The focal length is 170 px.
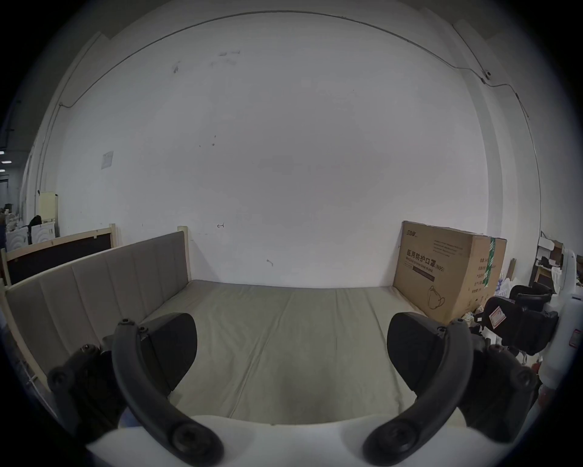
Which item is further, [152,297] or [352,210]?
[352,210]

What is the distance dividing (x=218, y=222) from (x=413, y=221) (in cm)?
137.3

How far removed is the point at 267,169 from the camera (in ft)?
3.300

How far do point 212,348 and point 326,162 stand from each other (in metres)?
1.131

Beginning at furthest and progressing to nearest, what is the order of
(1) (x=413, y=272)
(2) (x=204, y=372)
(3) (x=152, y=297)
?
(1) (x=413, y=272), (3) (x=152, y=297), (2) (x=204, y=372)

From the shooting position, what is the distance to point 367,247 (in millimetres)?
1097

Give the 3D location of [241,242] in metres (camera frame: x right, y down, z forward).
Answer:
(-0.324, 0.051, 1.075)

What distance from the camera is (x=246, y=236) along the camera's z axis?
107.0 cm

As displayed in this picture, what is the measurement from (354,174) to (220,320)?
1.119 m

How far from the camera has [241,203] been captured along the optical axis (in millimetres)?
1035

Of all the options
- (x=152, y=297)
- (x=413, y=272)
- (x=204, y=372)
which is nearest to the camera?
(x=204, y=372)

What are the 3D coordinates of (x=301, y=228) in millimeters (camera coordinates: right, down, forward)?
(57, -37, 1067)

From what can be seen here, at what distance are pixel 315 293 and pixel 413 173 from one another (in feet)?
3.622

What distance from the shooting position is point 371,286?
1.135 metres

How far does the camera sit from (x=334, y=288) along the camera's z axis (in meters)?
1.109

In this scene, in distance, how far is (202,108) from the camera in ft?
3.011

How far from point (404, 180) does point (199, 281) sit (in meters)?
1.629

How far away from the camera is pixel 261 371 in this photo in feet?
1.448

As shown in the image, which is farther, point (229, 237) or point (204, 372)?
point (229, 237)

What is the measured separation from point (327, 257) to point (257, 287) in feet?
1.627

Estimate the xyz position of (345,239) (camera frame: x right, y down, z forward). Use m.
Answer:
(0.347, 0.034, 1.085)

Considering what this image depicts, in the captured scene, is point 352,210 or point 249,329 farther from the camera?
point 352,210

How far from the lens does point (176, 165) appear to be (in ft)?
3.220
